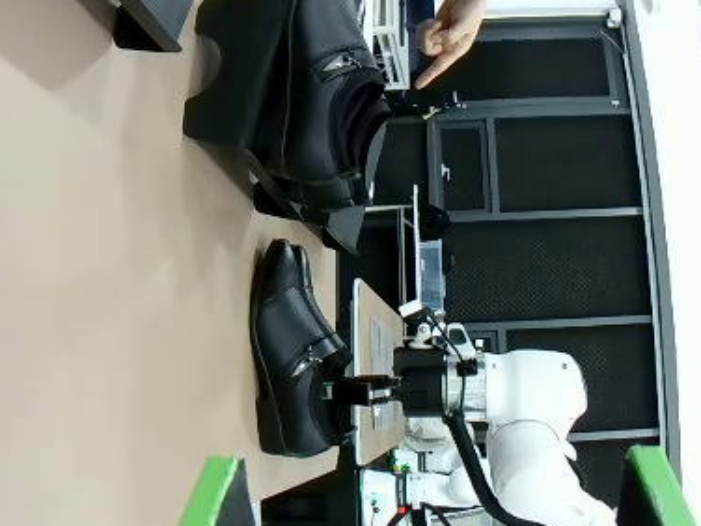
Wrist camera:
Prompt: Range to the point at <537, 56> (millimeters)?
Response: Approximately 4996 mm.

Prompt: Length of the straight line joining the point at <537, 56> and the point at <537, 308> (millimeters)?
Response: It comes to 1996 mm.

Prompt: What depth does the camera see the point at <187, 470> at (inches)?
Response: Looks like 23.6 in.

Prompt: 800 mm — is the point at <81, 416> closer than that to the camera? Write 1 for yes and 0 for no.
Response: 1

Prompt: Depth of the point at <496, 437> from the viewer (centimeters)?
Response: The point at <496, 437> sits about 78.9 cm away.

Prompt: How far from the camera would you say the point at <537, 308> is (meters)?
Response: Roughly 4.592 m.

